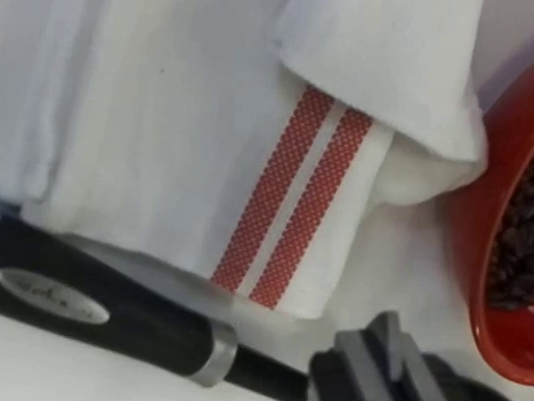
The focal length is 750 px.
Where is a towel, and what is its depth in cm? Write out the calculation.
Location: (250, 105)
Edges: (18, 125), (481, 125)
Span in pixels = 481 − 18 = 463 px
Real span ≈ 15.0 cm
Distance = focal length × real span ÷ span in pixels = 750 × 15.0 ÷ 463 = 24.3 cm
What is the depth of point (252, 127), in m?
0.24
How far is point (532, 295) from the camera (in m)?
0.35
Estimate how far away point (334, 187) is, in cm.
24.5
